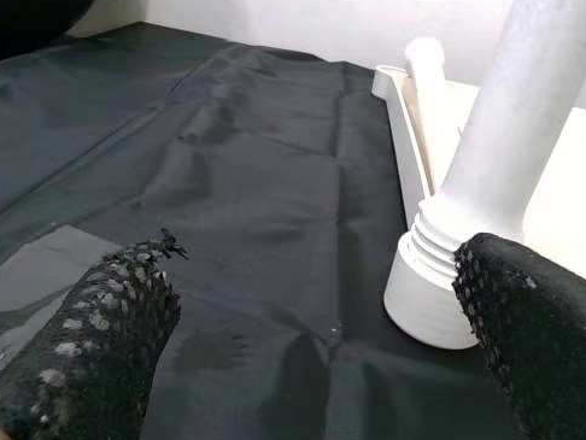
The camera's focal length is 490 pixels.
Which is closest to the camera between the point at (x=106, y=204) and the point at (x=176, y=159)?
the point at (x=106, y=204)
Give the depth of the point at (x=569, y=318) relative to the camera. [m]
0.070 m
Can you tell how far the point at (x=65, y=323) is from the camera? [m]
0.069 m
Please report the distance between the lens and the point at (x=374, y=314). [m]
0.228 m
Is the point at (x=493, y=157) more than 0.25 m from where the picture was taken? True or false?
false
Report the depth value at the point at (x=106, y=310). [m]
0.074 m
